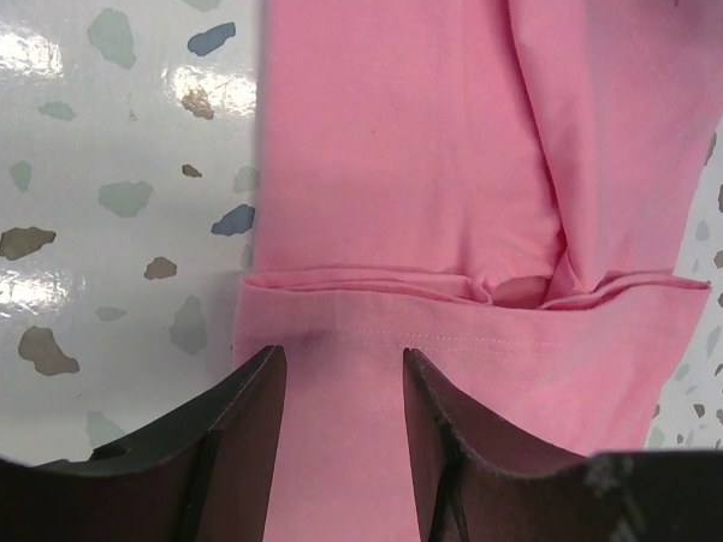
nearer the camera, the point at (193,184) or the point at (418,303): The point at (193,184).
nearer the camera, the point at (507,231) or the point at (125,274): The point at (125,274).
nearer the camera, the point at (131,322) or the point at (396,415): The point at (131,322).
the point at (540,39) camera distance: 17.6 centimetres.
3D distance between the point at (418,303) and the point at (193,184): 9.1 centimetres.
3D distance between the point at (125,274) and the point at (540,39): 17.1 centimetres.
